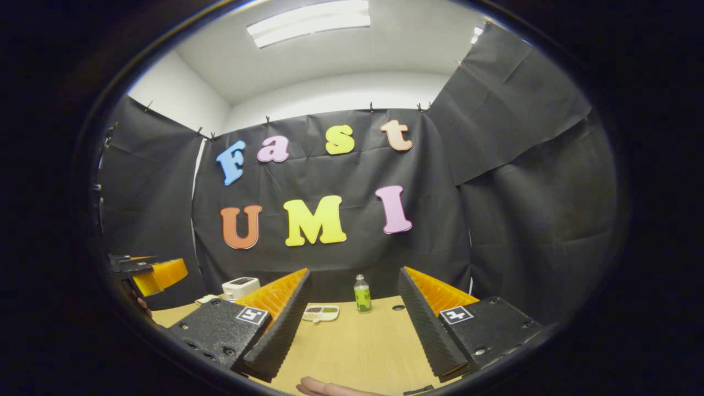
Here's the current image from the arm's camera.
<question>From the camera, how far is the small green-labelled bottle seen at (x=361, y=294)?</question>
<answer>Around 609 millimetres.</answer>
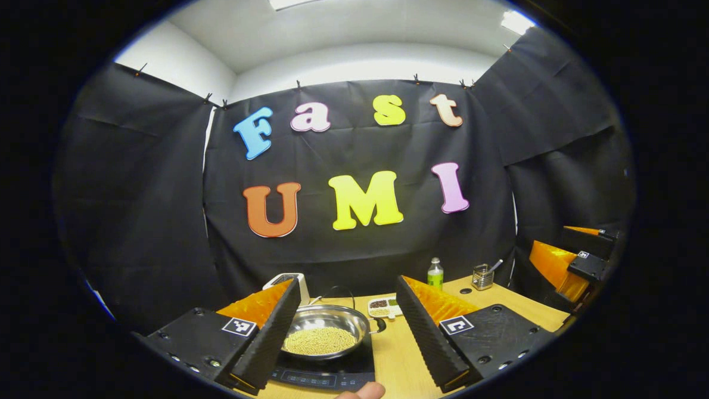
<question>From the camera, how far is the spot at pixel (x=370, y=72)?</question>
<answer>Around 1249 millimetres.</answer>
